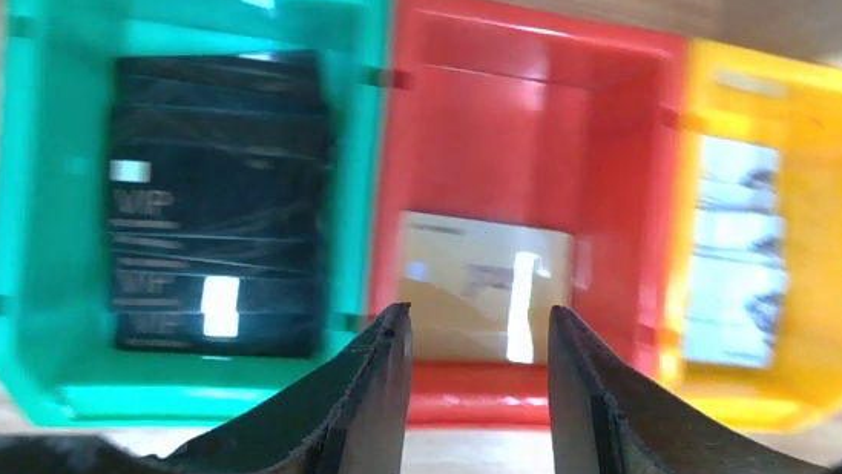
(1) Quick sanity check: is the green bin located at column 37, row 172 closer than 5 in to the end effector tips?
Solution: no
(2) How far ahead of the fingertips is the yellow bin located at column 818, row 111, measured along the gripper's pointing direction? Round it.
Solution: 17 cm
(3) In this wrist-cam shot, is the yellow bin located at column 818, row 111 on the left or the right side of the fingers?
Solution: right
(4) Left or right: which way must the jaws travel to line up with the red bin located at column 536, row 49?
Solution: right
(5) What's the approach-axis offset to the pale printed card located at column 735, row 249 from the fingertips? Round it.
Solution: 14 cm
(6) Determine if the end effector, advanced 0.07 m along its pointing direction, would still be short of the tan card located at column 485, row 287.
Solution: yes
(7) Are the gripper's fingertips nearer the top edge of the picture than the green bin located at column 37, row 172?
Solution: no
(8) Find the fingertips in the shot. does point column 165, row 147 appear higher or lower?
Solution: higher
